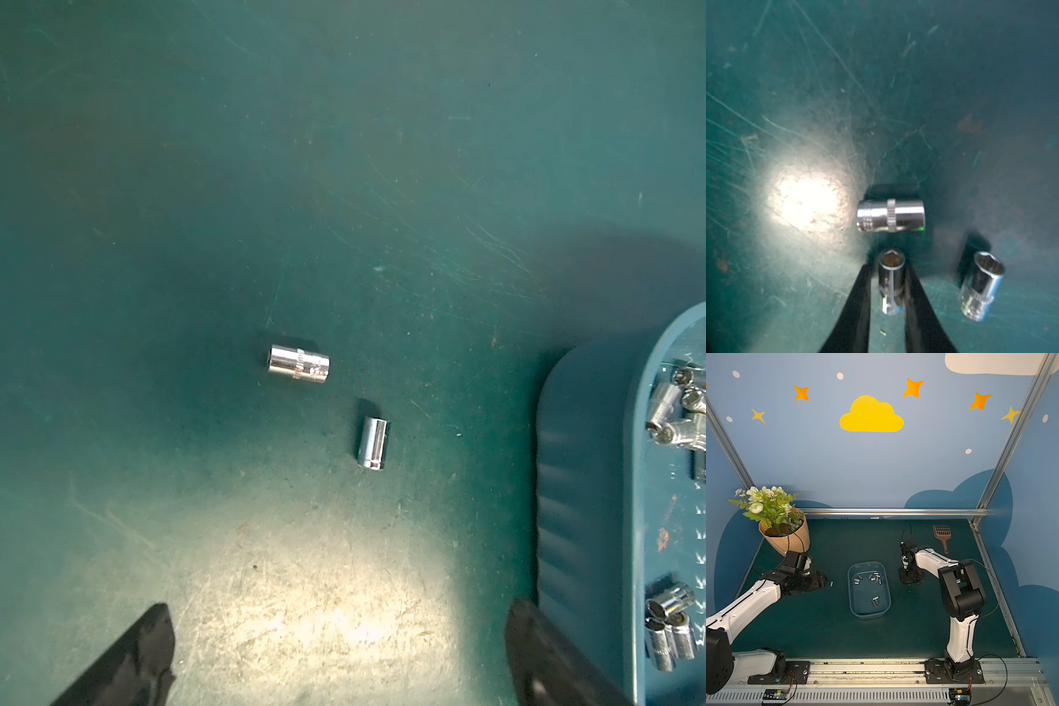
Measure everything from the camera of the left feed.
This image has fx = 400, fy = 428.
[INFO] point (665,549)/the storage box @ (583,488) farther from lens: point (665,549)
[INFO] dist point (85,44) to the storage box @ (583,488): 255 mm
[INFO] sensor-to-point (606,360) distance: 170 mm
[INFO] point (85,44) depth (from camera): 146 mm
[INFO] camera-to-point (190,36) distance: 158 mm
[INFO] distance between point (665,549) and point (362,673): 190 mm
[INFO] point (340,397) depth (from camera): 175 mm
